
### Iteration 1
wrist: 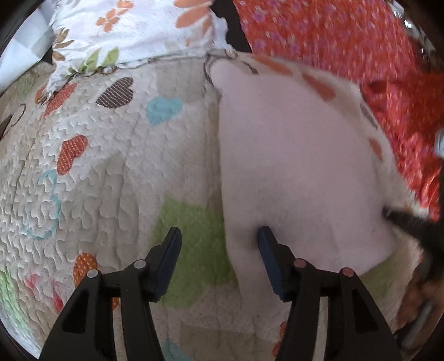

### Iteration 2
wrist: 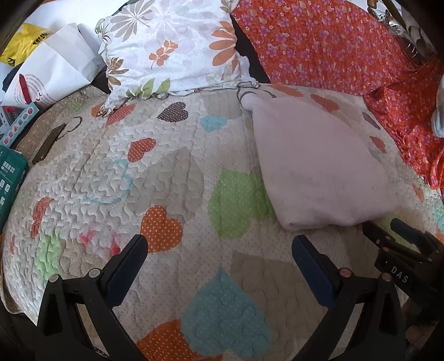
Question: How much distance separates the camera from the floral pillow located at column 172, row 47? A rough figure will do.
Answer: 314 millimetres

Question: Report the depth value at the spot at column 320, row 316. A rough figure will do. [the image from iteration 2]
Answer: 111 millimetres

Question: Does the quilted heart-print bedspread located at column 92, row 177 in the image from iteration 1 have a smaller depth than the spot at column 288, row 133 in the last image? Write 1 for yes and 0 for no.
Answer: 1

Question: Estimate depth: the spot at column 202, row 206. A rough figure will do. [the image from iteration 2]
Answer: 201 millimetres

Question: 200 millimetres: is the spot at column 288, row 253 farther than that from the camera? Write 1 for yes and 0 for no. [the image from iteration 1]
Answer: 0

